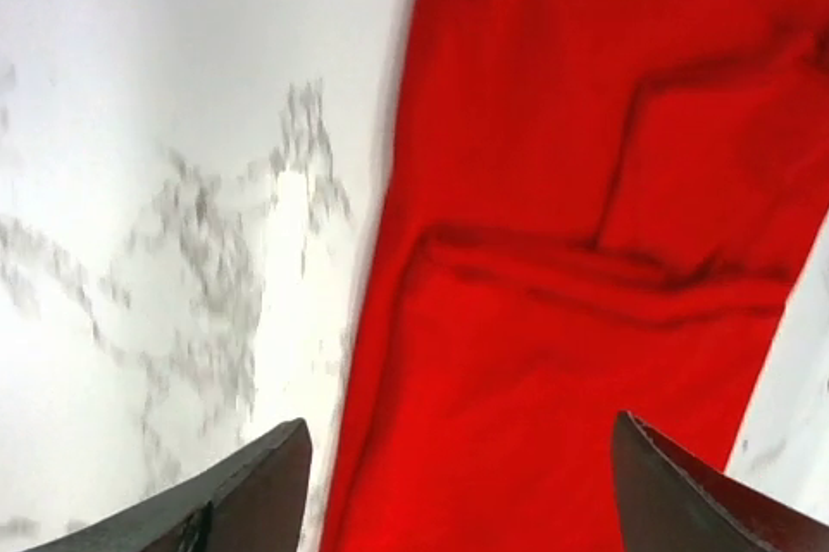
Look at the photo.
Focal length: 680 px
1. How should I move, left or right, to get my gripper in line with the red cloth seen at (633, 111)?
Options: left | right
right
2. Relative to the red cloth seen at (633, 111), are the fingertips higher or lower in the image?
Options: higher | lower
lower
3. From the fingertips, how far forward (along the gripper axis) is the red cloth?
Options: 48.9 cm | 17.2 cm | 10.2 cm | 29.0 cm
17.2 cm
